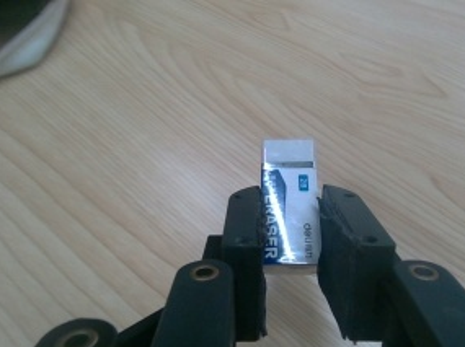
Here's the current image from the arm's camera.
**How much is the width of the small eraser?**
1.4 cm

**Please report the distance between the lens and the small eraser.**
9.3 cm

